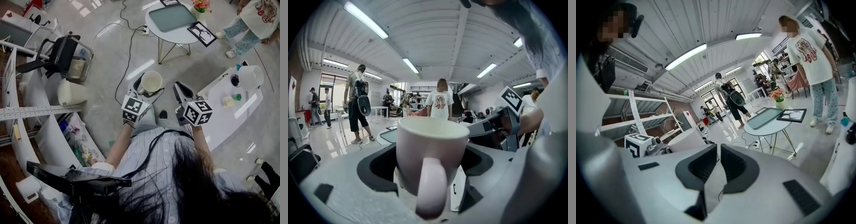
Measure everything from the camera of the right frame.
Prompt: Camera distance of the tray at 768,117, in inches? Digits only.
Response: 20.4

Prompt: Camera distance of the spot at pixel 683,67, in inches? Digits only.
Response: 78.0

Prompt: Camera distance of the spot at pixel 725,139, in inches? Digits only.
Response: 76.4

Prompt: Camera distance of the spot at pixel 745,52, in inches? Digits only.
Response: 108.4

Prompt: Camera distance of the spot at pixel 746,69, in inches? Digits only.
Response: 175.9

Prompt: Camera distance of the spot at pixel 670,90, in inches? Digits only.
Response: 108.2

